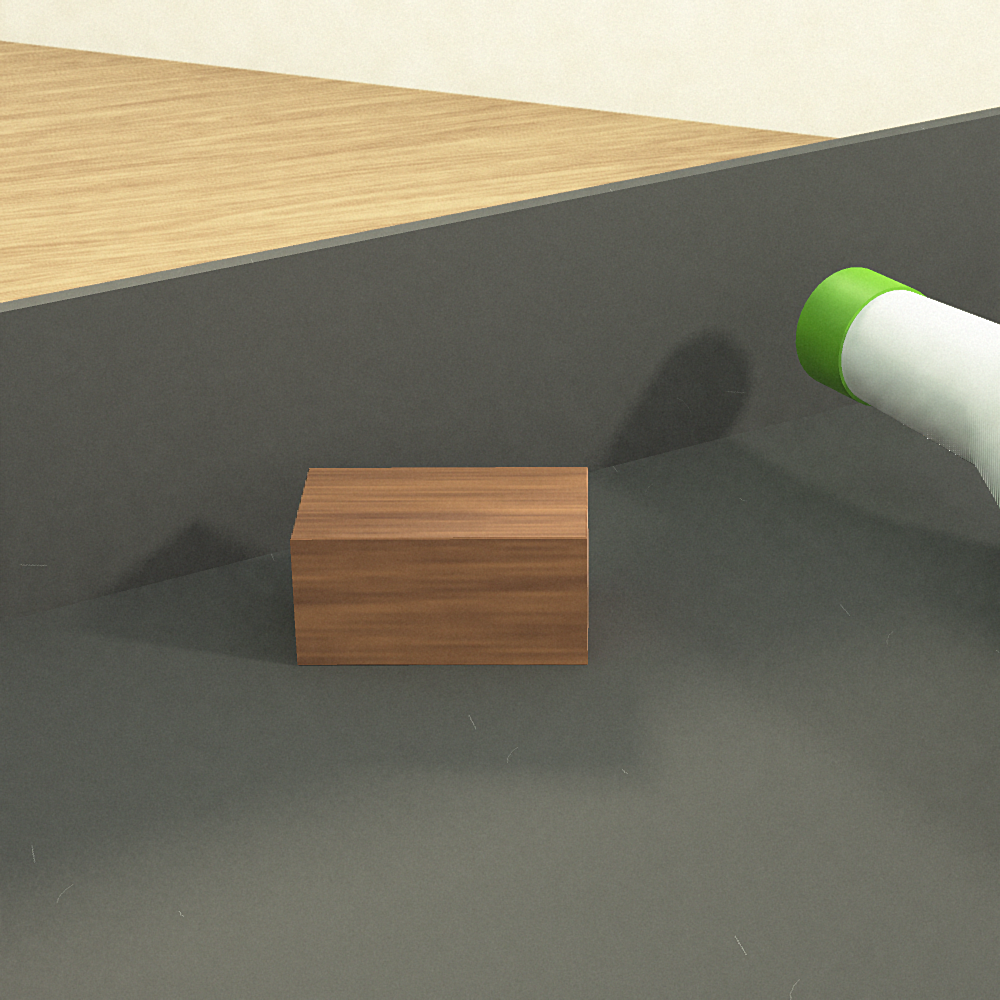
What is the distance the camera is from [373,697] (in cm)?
53.6

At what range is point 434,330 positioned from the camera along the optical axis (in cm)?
60.3

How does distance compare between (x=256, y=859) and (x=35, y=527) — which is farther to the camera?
(x=35, y=527)

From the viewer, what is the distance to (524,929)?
1.494 feet

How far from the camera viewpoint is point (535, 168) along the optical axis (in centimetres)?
323.8

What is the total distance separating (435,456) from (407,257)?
2.04 inches

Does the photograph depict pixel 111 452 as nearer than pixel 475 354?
Yes

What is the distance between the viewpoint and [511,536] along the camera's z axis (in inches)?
21.09

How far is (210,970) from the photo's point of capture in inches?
17.56

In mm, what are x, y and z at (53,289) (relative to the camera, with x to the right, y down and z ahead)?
(-498, -235, 2852)

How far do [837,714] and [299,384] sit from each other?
0.15 m

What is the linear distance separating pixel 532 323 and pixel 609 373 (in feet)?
0.09

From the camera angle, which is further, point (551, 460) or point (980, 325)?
point (551, 460)

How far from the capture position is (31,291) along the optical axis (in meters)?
2.85

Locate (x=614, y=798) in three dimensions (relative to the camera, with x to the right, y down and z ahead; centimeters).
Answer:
(2.2, 5.8, 49.6)

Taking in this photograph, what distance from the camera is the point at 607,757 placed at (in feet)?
1.68

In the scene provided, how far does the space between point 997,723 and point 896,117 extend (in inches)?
112.14
